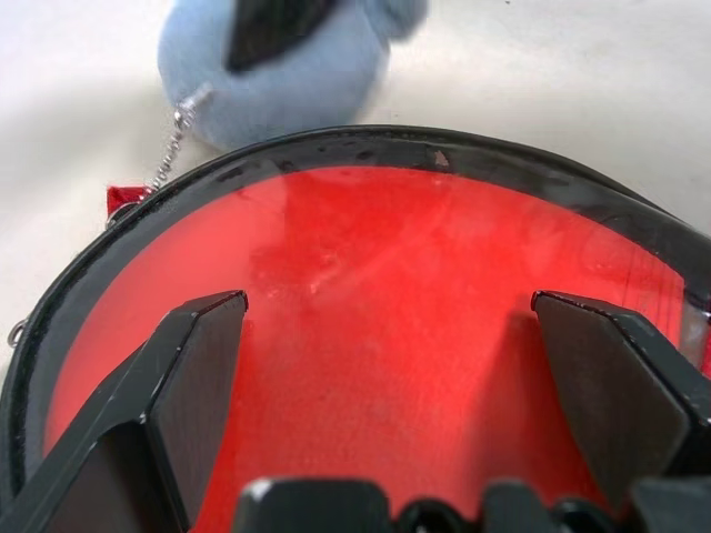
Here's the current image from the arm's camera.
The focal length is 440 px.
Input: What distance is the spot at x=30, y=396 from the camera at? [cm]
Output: Maybe 10 cm.
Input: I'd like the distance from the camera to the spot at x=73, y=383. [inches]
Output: About 4 in from the camera.
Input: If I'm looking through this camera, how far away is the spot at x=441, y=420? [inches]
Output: 4 in from the camera.
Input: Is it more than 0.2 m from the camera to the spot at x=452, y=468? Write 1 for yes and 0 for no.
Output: 0
